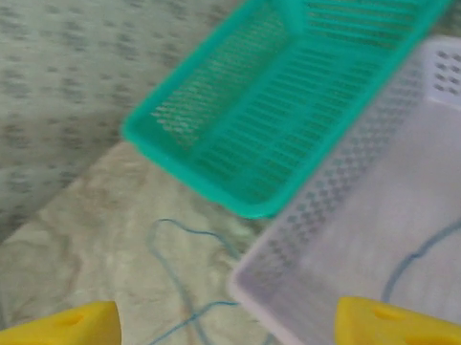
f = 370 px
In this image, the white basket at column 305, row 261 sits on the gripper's right.
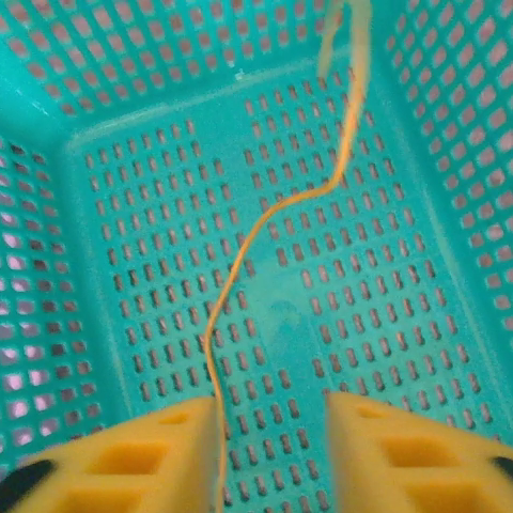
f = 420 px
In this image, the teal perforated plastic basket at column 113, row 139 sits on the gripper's left.
